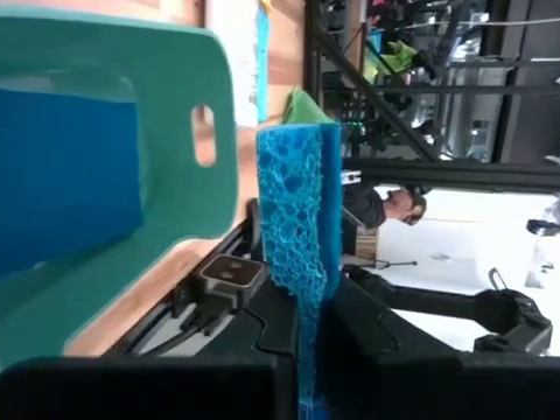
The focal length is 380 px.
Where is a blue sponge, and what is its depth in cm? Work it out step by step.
Pixel: (299, 159)
Edge pixels: (268, 265), (338, 264)
Apparent size = √((338 - 268)² + (265 - 264)²) = 70 px
Real size ≈ 1.5 cm
Depth = focal length × real size / apparent size = 380 × 1.5 / 70 = 8.1 cm
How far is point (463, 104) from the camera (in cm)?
503.8
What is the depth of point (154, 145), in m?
0.21
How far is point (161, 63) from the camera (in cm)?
18.1
